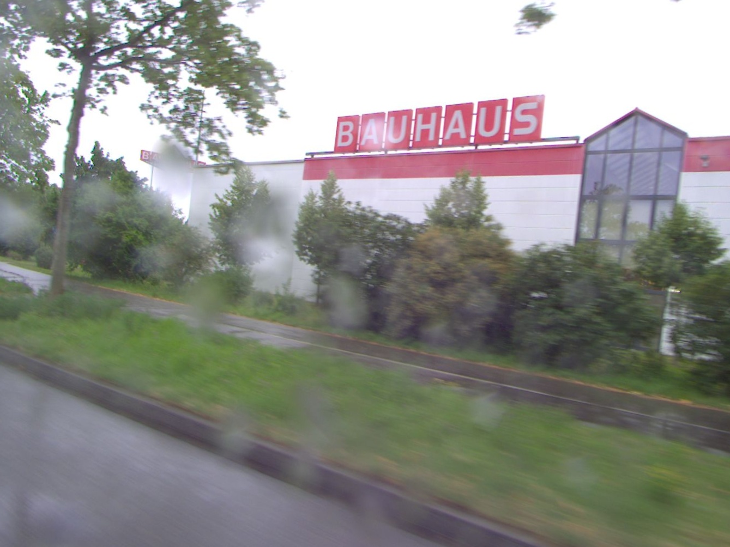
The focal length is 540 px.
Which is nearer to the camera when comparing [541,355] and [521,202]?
[541,355]

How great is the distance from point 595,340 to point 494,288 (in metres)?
2.87

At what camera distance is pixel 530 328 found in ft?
40.0

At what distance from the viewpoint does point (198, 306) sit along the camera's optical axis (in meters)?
18.5

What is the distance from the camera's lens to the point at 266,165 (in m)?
38.4

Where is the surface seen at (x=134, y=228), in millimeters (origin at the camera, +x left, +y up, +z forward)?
(9972, 1888, 24275)

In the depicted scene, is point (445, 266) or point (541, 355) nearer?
point (541, 355)

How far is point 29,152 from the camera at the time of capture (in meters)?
22.4

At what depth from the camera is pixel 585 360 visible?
11.7m

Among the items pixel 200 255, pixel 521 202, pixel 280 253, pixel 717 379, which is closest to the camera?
pixel 717 379

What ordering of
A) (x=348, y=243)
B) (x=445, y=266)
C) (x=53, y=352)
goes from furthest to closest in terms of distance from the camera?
(x=348, y=243), (x=445, y=266), (x=53, y=352)

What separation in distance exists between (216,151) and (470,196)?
12215 mm

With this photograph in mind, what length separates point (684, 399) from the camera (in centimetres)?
959

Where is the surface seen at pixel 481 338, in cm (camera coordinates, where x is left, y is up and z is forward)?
(-298, -159, 1354)

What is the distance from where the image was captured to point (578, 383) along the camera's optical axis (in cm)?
1071

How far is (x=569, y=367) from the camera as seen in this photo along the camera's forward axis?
12087mm

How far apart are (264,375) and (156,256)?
19.2 metres

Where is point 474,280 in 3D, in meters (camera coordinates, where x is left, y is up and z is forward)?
(-2.67, -0.16, 12.91)

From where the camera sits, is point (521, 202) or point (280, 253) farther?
point (280, 253)

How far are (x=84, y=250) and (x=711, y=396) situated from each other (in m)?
25.4

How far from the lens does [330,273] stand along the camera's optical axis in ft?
51.3

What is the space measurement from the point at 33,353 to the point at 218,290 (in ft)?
39.4

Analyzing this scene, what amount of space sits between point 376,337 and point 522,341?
12.1ft
